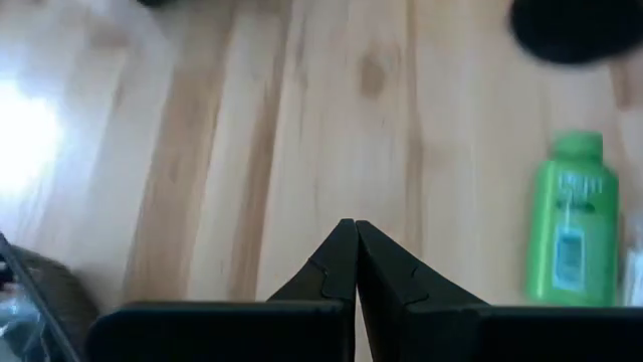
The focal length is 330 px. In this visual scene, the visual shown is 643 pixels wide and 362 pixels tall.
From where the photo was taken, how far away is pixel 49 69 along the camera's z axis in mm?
261

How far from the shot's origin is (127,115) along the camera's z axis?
242mm

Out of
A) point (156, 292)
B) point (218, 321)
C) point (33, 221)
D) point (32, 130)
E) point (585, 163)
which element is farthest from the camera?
point (32, 130)

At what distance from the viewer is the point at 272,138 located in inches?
8.87

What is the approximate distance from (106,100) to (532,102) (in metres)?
0.307

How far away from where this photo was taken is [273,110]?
231 mm

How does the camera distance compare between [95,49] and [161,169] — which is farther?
[95,49]

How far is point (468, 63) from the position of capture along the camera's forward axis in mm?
227

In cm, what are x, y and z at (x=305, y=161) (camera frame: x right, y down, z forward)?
(-1.2, -1.5, 21.8)

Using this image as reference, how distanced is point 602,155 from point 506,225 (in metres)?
0.064

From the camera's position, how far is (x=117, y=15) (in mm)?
271

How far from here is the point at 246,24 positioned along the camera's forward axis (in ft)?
0.839

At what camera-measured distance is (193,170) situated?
224mm

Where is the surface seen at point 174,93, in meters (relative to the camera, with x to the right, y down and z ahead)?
(-0.112, -0.068, 0.244)

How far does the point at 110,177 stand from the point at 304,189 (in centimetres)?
14.0

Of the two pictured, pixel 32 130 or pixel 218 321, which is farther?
pixel 32 130

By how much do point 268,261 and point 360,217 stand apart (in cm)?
6.3

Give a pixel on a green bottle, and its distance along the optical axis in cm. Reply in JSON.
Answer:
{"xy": [576, 221], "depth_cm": 16.7}
